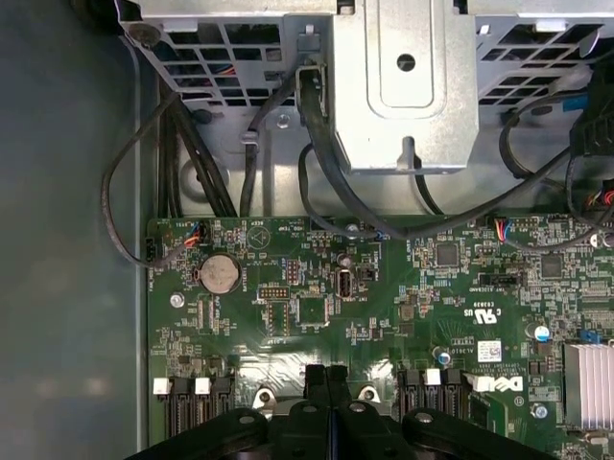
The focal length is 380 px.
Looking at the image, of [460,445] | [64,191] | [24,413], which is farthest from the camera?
[64,191]

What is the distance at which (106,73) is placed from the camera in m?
0.169

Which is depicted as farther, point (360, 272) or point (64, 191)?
point (360, 272)

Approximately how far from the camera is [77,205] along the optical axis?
14.6cm

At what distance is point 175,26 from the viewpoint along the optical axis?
0.131 meters

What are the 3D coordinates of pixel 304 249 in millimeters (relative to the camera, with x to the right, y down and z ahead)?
(0, 8, 206)

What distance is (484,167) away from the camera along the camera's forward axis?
22.2 centimetres

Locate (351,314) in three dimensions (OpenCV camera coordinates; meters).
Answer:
(0.025, 0.043, 0.205)

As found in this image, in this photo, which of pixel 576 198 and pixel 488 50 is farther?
pixel 576 198

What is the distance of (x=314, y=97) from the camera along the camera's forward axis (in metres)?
0.142

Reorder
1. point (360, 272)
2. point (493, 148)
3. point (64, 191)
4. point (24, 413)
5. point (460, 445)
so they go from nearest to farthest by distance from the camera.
point (460, 445), point (24, 413), point (64, 191), point (360, 272), point (493, 148)

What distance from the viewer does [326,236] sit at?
0.676 ft

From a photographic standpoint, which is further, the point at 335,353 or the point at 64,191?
the point at 335,353

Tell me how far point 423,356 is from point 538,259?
83mm

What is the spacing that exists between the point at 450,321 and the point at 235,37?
17.3cm

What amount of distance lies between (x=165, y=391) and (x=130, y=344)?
2.9 cm

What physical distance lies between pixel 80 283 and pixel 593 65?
23.5 centimetres

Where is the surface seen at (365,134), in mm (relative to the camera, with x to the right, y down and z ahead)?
(20, -33, 125)

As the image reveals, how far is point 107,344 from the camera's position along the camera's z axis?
0.552 ft

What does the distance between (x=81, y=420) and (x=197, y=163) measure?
13.4cm

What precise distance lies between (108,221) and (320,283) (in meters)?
0.107

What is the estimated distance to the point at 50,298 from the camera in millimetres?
129

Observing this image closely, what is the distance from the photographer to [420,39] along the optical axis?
0.415ft
